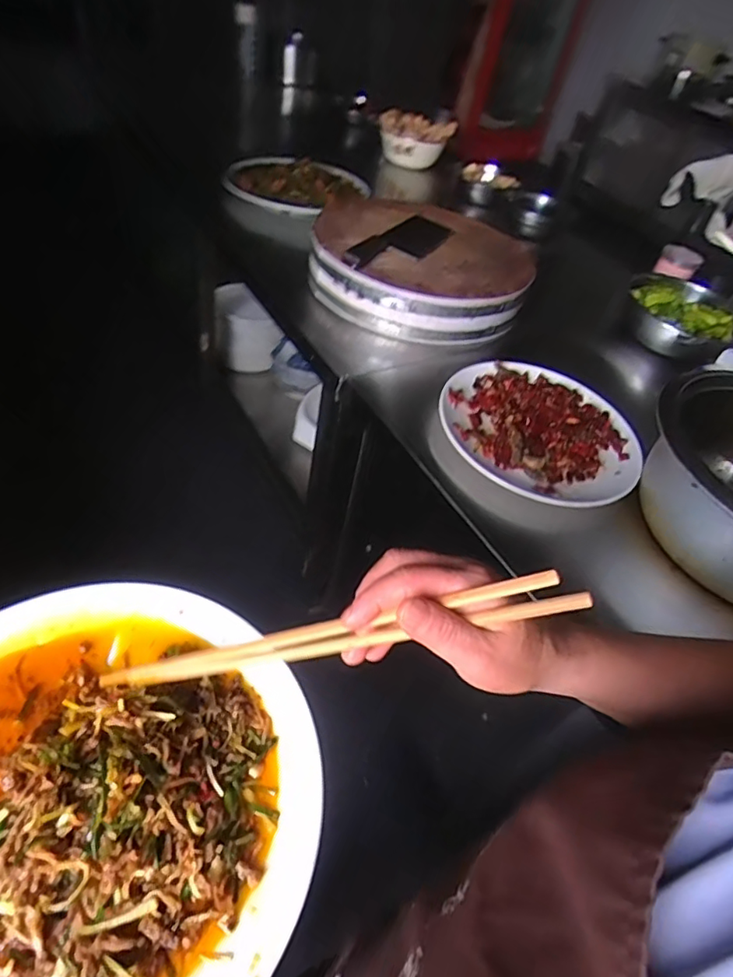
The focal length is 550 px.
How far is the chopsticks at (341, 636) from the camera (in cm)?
31.8
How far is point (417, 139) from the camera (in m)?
1.501
